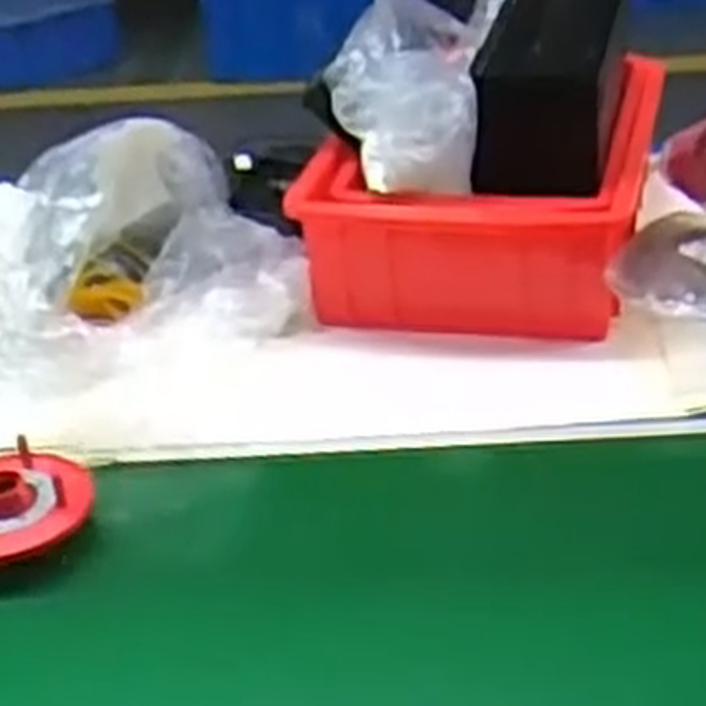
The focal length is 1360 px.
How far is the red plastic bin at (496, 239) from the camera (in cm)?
91.6
